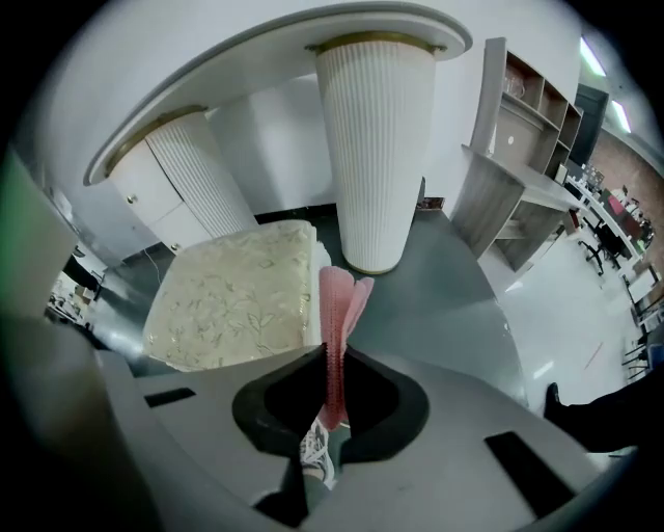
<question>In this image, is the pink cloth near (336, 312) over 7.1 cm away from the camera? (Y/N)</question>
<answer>Y</answer>
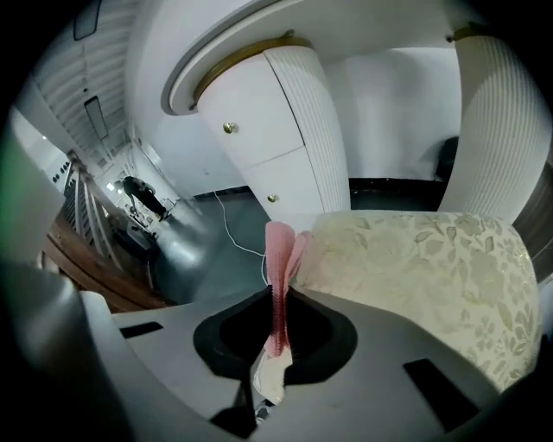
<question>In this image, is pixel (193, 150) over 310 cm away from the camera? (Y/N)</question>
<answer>N</answer>
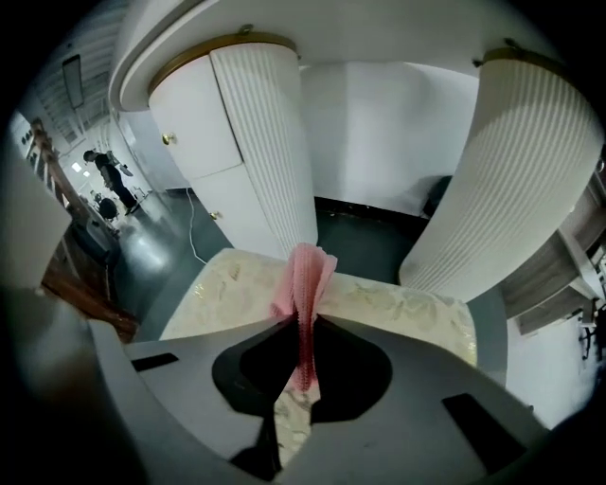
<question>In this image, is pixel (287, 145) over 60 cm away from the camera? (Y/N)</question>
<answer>N</answer>
